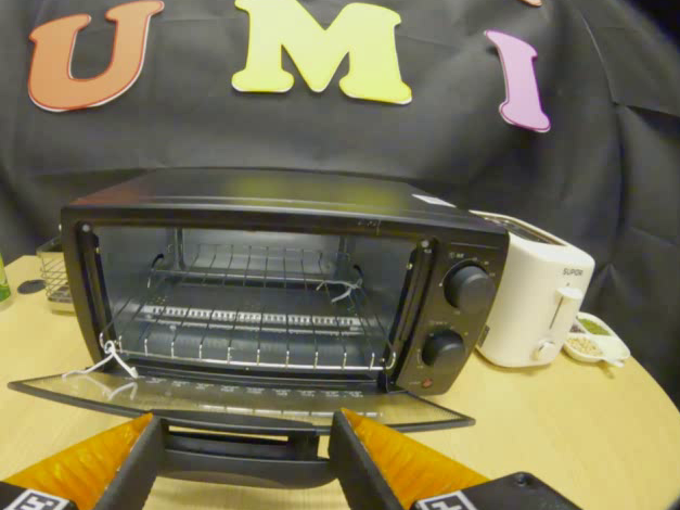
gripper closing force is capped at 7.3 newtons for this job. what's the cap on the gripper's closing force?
the closing force is capped at 7.3 newtons.
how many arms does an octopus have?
eight arms
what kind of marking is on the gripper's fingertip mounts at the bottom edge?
black and white square tags
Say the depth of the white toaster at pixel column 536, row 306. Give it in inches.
13.4 inches.
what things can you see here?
an open black toaster oven, a white toaster, a divided dish with food bits, a wire basket, colourful letters on a dark cloth and the gripper's orange fingers, all around a light wooden table.
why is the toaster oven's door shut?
it isn't shut, the door is folded down open.
